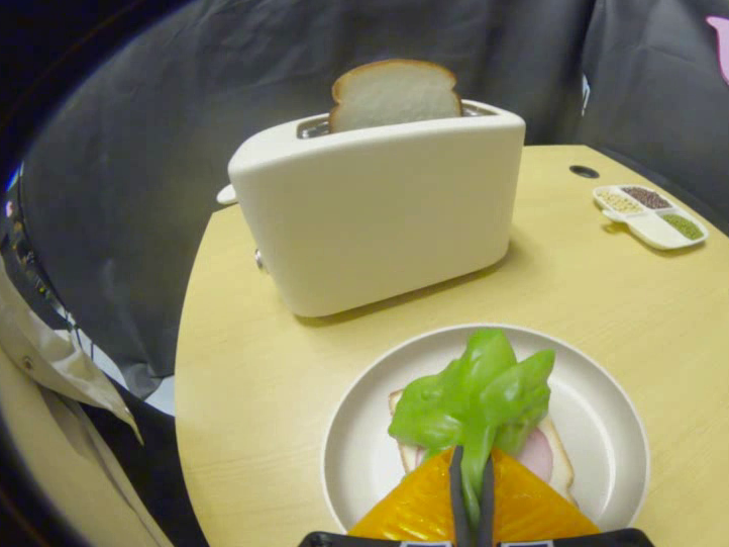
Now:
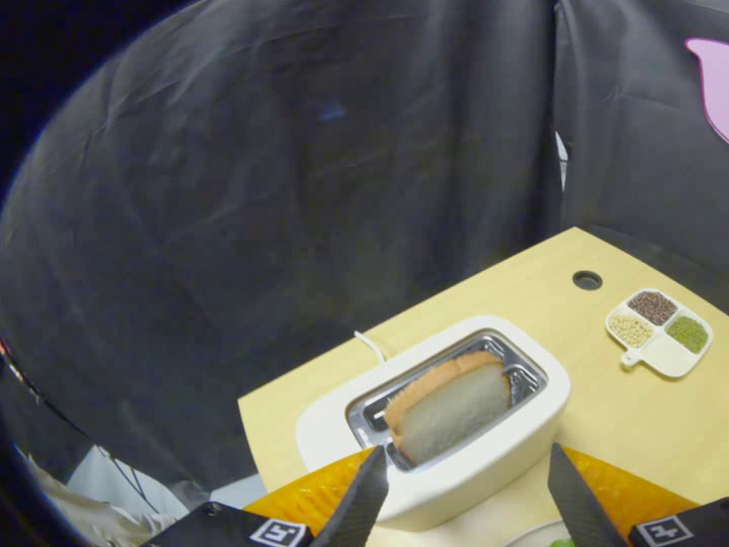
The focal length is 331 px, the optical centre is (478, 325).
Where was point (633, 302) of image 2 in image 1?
[626, 189]
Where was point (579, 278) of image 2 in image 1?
[576, 169]
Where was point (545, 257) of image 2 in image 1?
[547, 152]
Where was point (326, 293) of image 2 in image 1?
hidden
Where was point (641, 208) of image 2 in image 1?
[651, 137]
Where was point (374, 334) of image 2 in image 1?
hidden
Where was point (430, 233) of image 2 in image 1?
hidden
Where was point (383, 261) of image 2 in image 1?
hidden
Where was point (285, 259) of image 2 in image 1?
hidden
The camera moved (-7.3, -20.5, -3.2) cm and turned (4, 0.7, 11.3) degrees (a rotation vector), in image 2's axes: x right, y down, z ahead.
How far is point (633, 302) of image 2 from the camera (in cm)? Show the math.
Match in image 1: (626, 189)
Lens distortion: too large to triangulate
Depth by eye: about 49.1 cm
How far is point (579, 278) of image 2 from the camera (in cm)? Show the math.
Match in image 1: (576, 169)
Lens distortion: too large to triangulate
Depth by eye: about 56.9 cm
